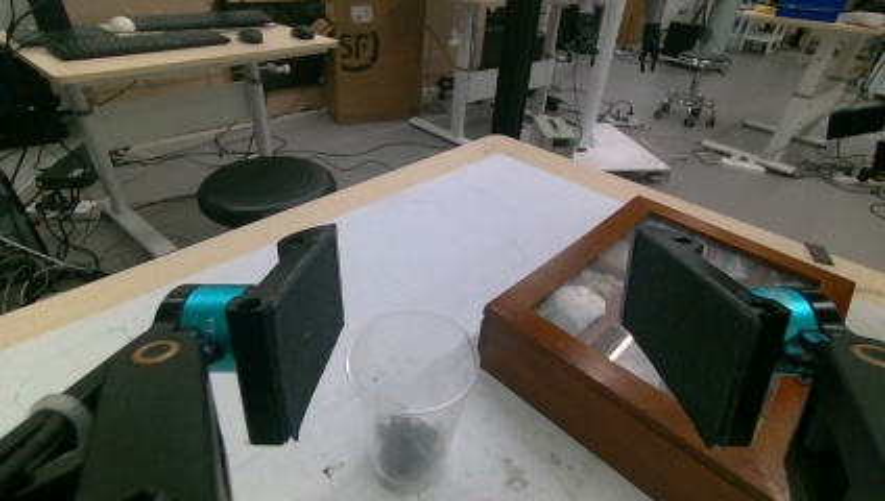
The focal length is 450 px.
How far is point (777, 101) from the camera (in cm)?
357.8
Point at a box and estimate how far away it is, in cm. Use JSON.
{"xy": [372, 65], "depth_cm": 248.6}
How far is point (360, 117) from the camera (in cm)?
262.2
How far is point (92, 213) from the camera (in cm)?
162.5
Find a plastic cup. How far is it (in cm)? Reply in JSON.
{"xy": [414, 355], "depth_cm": 27.1}
